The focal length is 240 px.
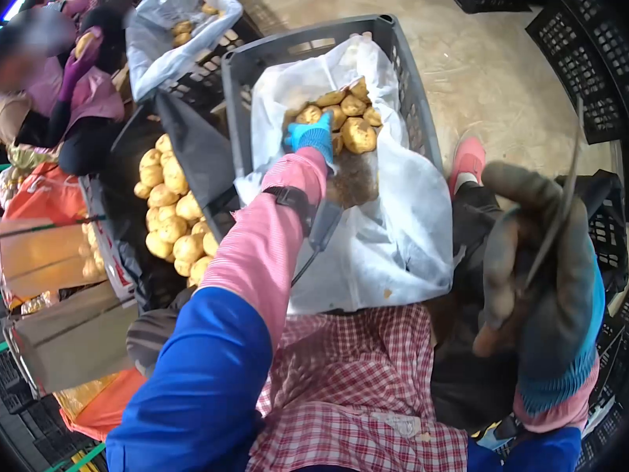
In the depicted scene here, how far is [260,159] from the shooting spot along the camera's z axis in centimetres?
41.1

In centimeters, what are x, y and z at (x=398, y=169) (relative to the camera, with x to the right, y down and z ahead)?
(13.7, -10.7, 36.5)

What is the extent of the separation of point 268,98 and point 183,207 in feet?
1.130

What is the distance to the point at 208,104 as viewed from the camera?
24.11 inches

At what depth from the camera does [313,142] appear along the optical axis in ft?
1.272

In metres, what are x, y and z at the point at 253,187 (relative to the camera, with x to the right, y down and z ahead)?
(-0.098, -0.078, 0.376)

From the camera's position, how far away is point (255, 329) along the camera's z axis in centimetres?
19.7

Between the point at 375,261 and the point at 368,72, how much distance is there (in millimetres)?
312

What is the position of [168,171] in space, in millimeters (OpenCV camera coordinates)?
(-342, -151, 482)

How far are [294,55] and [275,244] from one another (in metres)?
0.393

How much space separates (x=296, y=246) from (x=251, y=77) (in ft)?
1.214

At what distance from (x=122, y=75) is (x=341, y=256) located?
137.7 cm

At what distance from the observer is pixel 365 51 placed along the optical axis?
327mm

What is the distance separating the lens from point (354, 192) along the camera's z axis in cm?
59.9

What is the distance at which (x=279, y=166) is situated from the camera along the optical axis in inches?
13.53

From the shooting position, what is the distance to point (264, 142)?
420 mm

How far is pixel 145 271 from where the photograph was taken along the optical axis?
20.75 inches
